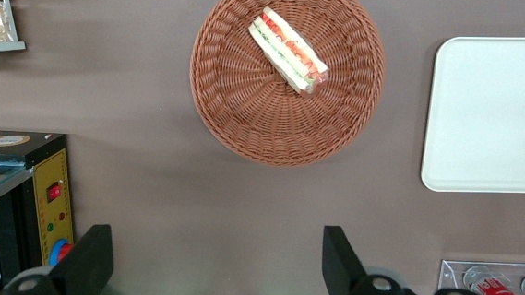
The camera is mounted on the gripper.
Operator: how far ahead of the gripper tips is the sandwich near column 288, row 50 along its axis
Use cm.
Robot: approx. 34.7 centimeters
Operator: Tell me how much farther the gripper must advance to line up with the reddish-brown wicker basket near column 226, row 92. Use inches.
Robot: approx. 17.3 inches
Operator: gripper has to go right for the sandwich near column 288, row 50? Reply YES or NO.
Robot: YES
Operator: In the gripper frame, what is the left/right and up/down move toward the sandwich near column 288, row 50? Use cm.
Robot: right by 7.1 centimeters, then up by 8.7 centimeters
